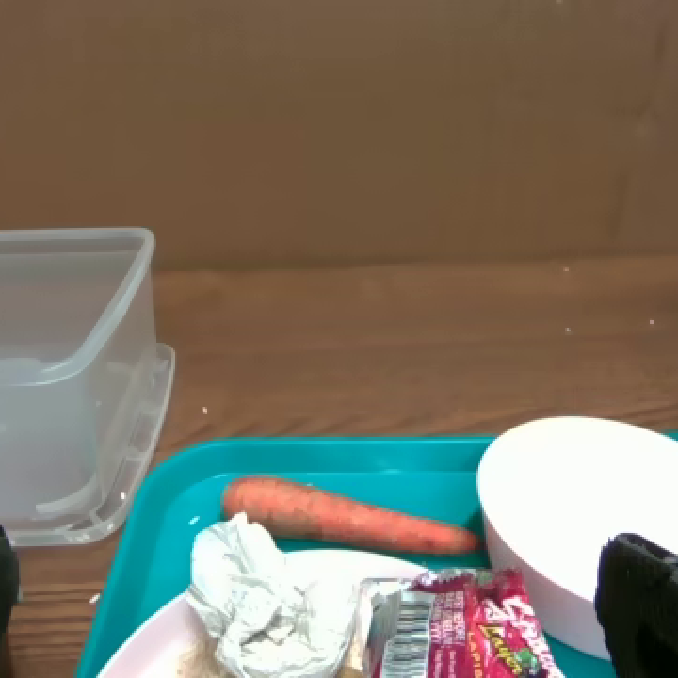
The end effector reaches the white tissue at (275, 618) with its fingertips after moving 12 millimeters left, 120 millimeters down and 87 millimeters forward.
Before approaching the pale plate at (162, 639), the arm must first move 59 millimeters left and 147 millimeters down.
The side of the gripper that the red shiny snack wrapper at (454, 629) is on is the right.
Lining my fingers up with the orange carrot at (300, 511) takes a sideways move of 4 millimeters left.
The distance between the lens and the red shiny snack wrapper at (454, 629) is 210 millimeters.
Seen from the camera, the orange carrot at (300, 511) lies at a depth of 296 millimeters.
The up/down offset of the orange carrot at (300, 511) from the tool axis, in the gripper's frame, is 132 millimeters down.
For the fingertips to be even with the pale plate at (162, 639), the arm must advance 99 millimeters.
